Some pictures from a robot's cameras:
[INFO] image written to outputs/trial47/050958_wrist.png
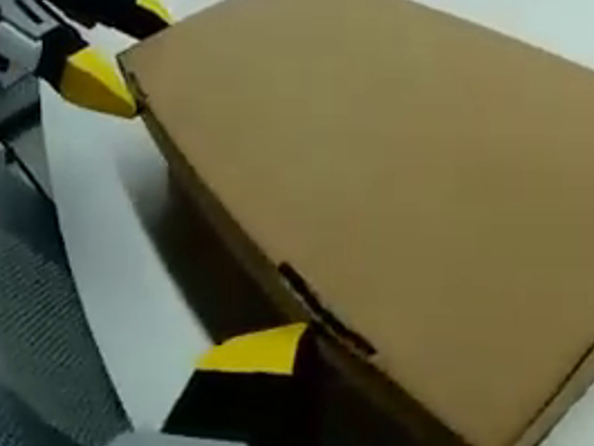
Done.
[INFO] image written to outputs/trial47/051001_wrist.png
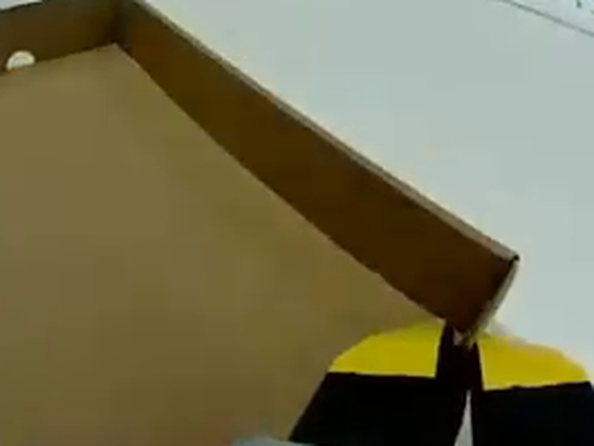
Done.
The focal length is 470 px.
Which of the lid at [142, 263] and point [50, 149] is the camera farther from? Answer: The farther one is point [50, 149].
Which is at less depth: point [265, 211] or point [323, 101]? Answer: Should be point [265, 211].
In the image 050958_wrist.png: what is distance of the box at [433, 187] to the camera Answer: Somewhere near 146 mm.
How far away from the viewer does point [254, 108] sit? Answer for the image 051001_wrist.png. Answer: It's roughly 201 mm from the lens.
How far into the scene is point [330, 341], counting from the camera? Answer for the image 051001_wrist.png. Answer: Point [330, 341] sits about 169 mm away.
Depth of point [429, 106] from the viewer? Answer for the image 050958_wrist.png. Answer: Close to 171 mm.
